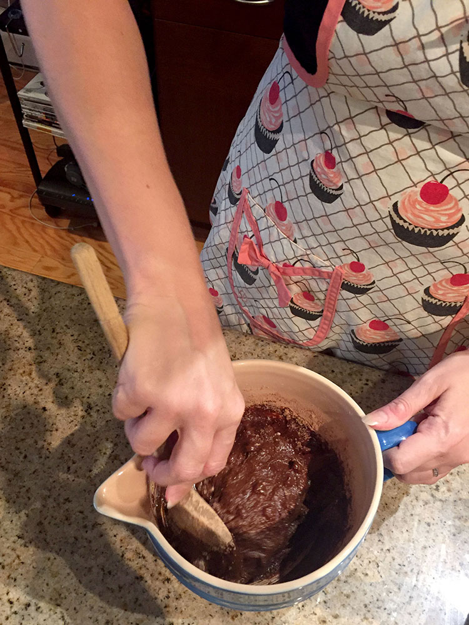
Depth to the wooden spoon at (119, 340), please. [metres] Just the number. 0.567
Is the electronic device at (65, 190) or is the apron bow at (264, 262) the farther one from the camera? electronic device
